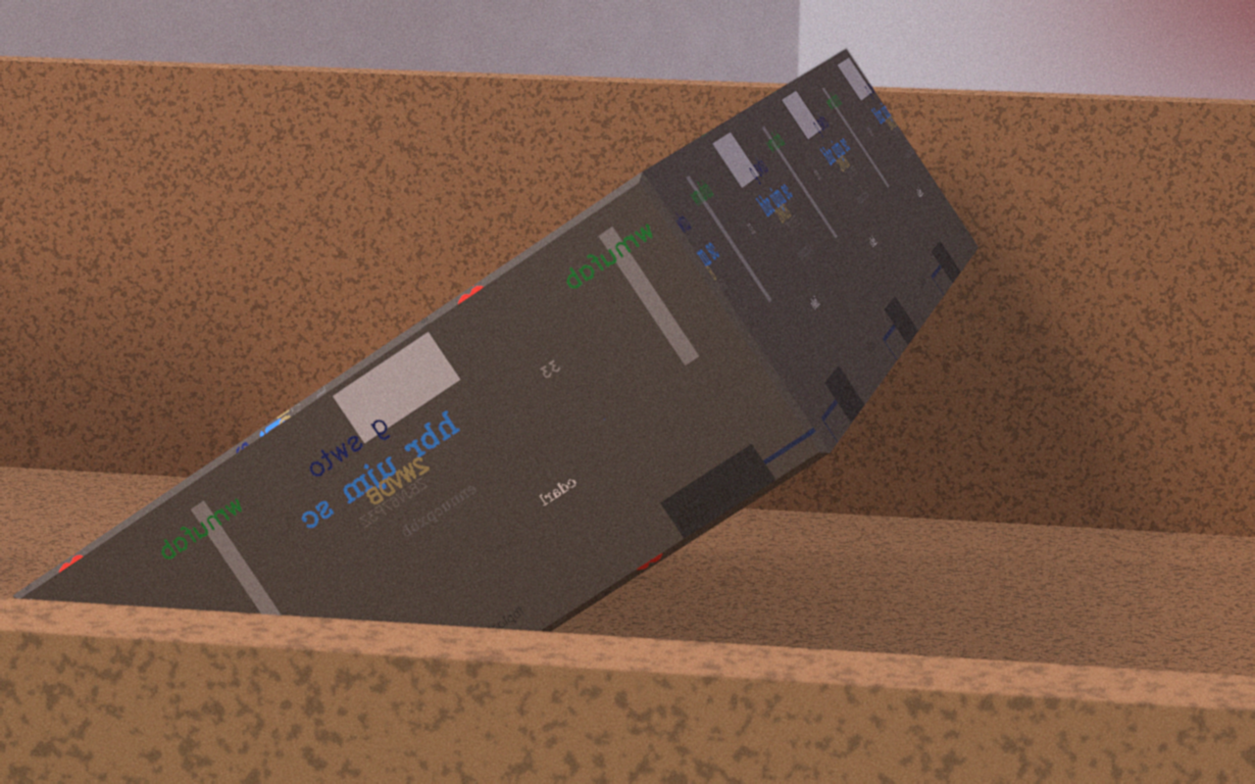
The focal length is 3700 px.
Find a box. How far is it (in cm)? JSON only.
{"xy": [576, 392], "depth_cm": 41.1}
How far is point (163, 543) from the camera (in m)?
0.423
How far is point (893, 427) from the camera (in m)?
0.625
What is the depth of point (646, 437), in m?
0.410
